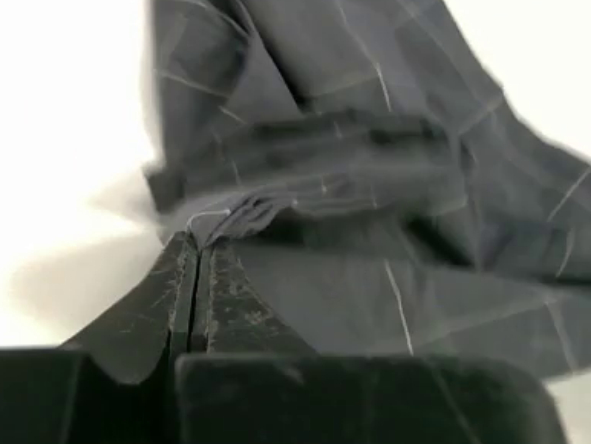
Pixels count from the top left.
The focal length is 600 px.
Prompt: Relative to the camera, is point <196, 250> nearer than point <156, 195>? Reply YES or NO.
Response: YES.

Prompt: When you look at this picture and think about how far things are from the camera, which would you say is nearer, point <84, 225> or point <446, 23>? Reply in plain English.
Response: Comparing point <84, 225> and point <446, 23>, the smaller distance from the camera belongs to point <84, 225>.

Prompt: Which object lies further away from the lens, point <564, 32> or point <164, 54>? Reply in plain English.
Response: Looking at point <564, 32> and point <164, 54>, the one further back is point <564, 32>.

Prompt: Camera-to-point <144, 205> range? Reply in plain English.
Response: Measured from the camera, point <144, 205> is 12 inches away.

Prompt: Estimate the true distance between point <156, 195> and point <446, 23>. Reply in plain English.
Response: distance from point <156, 195> to point <446, 23> is roughly 10 inches

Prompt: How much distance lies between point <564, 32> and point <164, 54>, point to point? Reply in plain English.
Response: A straight line from point <564, 32> to point <164, 54> would be 15 inches long.

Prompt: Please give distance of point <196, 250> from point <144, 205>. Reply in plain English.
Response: From point <196, 250> to point <144, 205> it is 7 inches.

